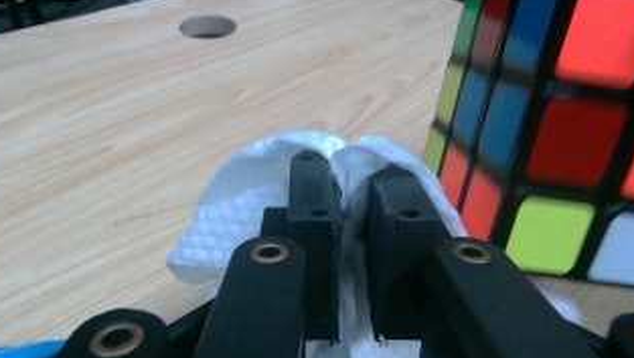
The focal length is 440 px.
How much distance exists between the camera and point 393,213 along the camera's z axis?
0.254ft

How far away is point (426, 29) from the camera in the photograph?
0.406 m

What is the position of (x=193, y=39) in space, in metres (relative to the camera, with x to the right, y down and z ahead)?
(-0.103, -0.117, 0.359)

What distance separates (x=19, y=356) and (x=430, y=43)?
0.366 metres

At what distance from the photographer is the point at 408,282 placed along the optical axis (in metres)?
0.078

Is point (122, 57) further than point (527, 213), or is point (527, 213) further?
point (122, 57)

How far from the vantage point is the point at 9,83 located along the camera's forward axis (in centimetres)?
29.1

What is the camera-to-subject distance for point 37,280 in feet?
0.610

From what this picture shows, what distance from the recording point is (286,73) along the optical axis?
0.328m

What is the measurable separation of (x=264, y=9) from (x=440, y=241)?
15.15 inches

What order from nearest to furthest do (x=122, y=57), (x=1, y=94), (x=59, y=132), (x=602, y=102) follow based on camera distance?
(x=602, y=102)
(x=59, y=132)
(x=1, y=94)
(x=122, y=57)

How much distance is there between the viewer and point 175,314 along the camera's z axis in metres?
0.180

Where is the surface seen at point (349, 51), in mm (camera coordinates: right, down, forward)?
(27, -106, 363)

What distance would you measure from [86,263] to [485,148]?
178 millimetres

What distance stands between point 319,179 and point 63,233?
0.558 feet

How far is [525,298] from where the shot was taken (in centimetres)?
6.2

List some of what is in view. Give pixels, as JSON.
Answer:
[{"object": "white wipe", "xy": [260, 201]}]

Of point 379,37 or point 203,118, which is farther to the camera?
point 379,37
